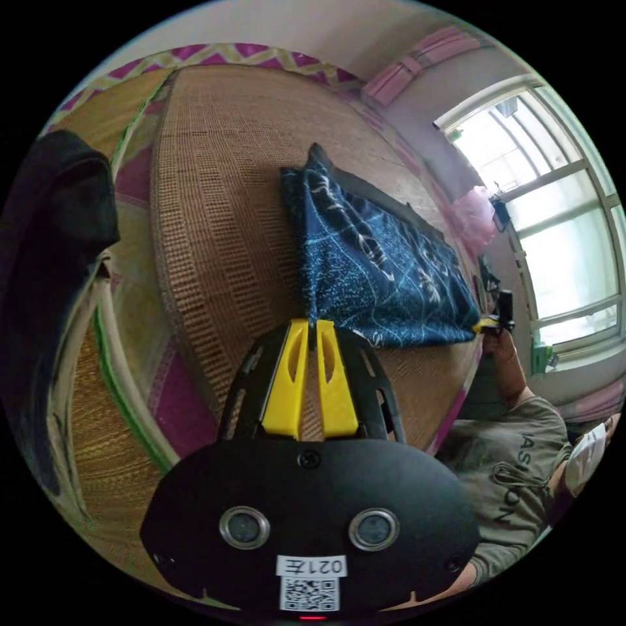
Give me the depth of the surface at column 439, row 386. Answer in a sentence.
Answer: It's 12.4 in away.
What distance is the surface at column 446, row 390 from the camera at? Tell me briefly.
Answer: 13.2 in or so.
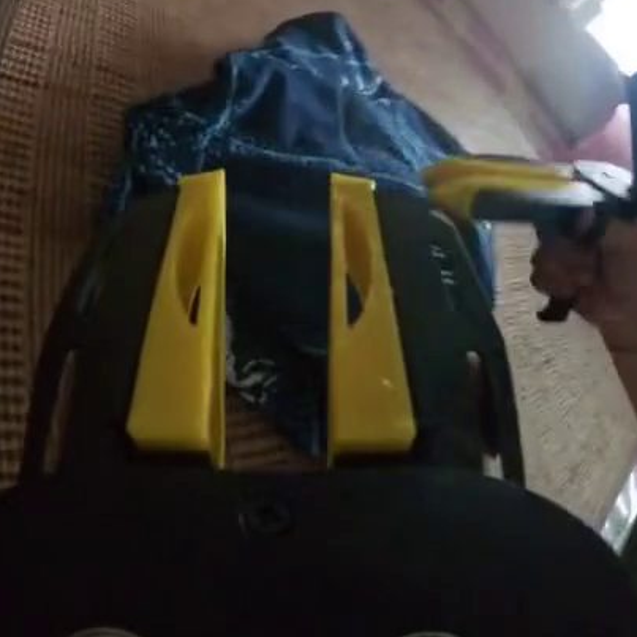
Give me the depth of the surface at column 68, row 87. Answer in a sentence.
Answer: It's 9.7 in away.
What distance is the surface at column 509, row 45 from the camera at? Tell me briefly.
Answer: 49.8 in or so.
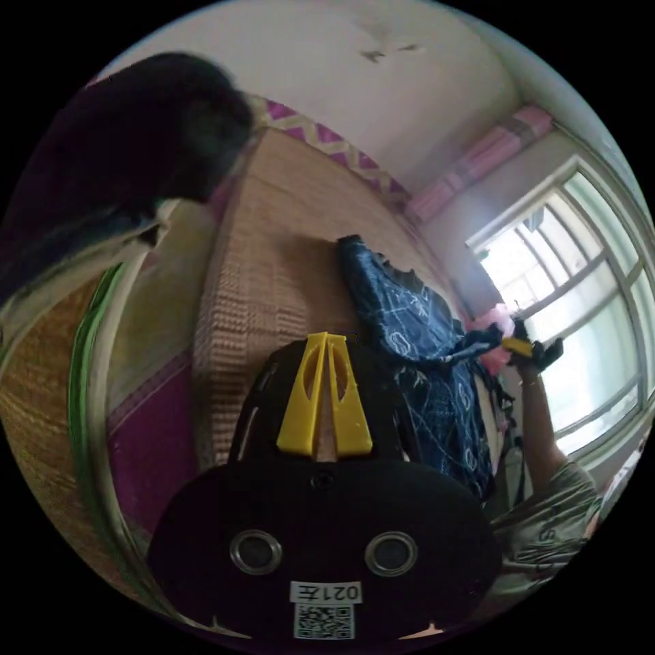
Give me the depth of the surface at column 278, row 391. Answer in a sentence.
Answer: It's 3.2 in away.
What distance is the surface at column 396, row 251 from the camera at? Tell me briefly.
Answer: 24.7 in or so.
